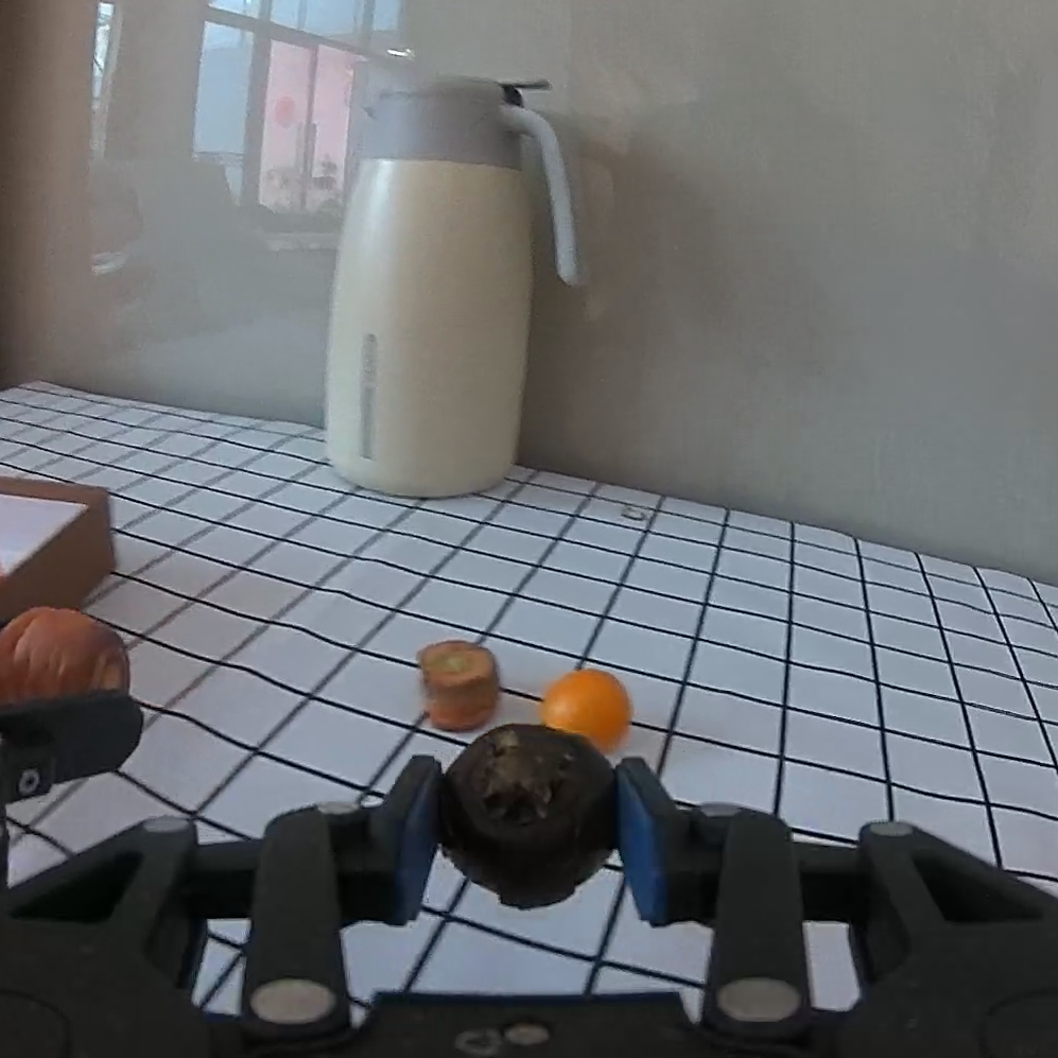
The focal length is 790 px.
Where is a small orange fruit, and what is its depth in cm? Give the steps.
Position in the image: (586, 703)
Opposite edges: (550, 686), (630, 723)
Apparent size = sqrt((630 - 550)**2 + (723 - 686)**2) = 88 px
Real size ~ 3.3 cm
Distance from the camera = focal length * real size / apparent size = 790 * 3.3 / 88 = 29.6 cm
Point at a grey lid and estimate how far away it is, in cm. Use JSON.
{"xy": [450, 118], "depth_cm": 41.7}
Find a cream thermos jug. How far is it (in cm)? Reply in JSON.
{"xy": [432, 262], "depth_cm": 45.0}
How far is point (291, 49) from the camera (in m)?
0.52
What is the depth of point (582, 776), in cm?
13.7
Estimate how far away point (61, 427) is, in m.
0.59
